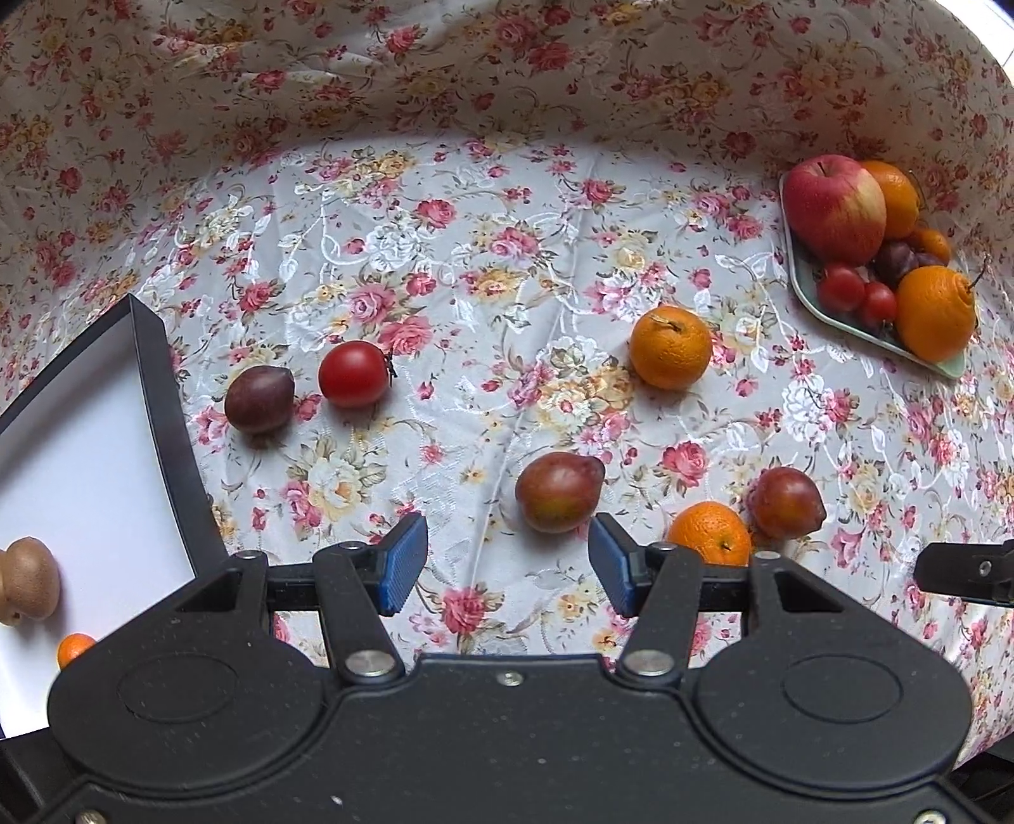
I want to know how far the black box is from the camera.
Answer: 21.4 cm
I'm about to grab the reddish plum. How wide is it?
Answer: 3.7 cm
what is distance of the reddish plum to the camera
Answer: 19.7 cm
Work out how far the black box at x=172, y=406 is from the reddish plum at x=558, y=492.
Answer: 21.3 cm
